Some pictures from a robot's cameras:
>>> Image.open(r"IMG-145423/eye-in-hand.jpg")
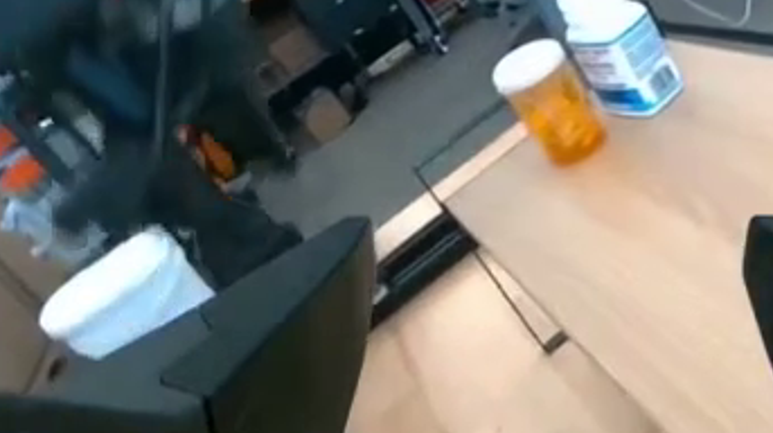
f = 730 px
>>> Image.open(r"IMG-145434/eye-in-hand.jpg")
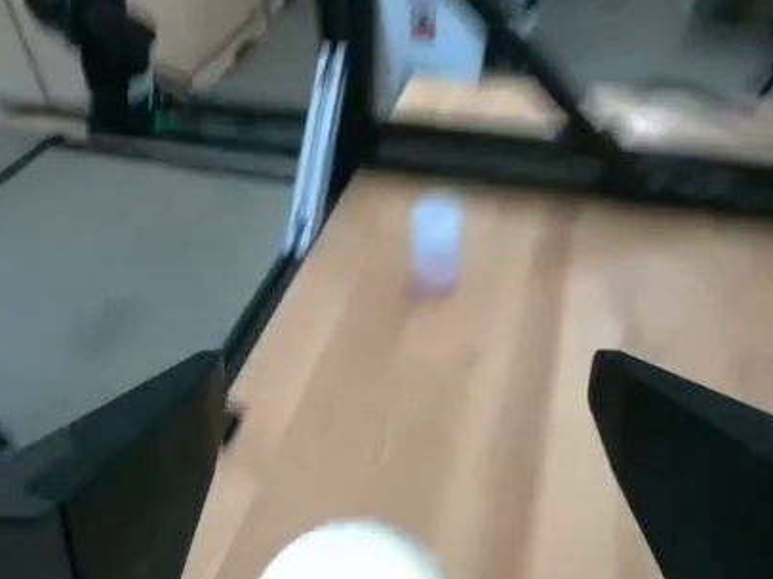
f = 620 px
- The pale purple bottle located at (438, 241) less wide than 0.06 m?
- Yep.
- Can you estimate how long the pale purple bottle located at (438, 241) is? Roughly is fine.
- Approximately 0.07 m.
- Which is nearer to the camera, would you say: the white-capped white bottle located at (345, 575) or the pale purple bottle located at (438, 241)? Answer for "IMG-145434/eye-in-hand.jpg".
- The white-capped white bottle.
